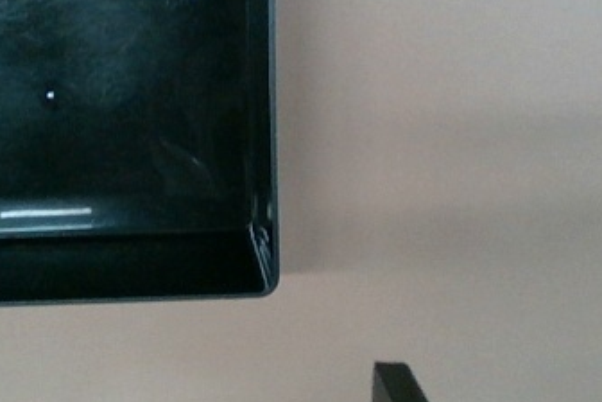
Need the vertical delta between the gripper's pointing axis and the box near <11, 113> in end-effector coordinates.
[A] up: 2.8 cm
[B] down: 2.8 cm
[A]
Which direction and how far sideways to align the fingertips with the box near <11, 113>?
[A] right: 14.2 cm
[B] left: 14.2 cm
[B]
Tell me the along-axis distance from the gripper's tips to the box near <11, 113>.
[A] 10.5 cm
[B] 35.8 cm
[C] 19.4 cm
[B]
